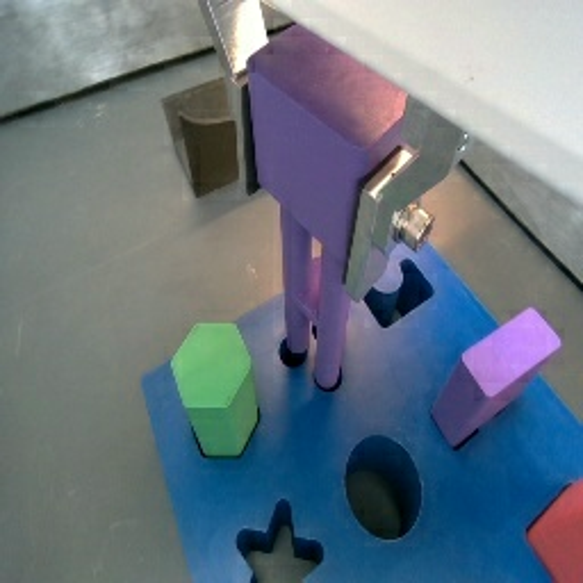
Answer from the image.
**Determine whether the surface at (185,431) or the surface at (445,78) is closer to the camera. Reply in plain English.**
Of the surface at (185,431) and the surface at (445,78), the one in front from the camera's view is the surface at (445,78).

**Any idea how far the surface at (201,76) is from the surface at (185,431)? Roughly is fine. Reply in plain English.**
Measured in 3D, the distance from the surface at (201,76) to the surface at (185,431) is 42 centimetres.

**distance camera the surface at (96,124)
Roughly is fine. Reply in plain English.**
Along the camera's viewing axis, the surface at (96,124) is 46 centimetres out.

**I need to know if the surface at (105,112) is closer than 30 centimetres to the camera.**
no

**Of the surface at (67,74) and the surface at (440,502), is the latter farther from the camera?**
no

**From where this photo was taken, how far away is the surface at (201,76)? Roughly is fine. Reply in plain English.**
Relative to the camera, the surface at (201,76) sits at a depth of 51 centimetres.

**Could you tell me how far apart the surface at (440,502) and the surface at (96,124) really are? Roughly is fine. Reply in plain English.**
As the crow flies, the surface at (440,502) to the surface at (96,124) is 49 centimetres.

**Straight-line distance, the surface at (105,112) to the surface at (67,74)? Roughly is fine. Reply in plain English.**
distance from the surface at (105,112) to the surface at (67,74) is roughly 7 centimetres

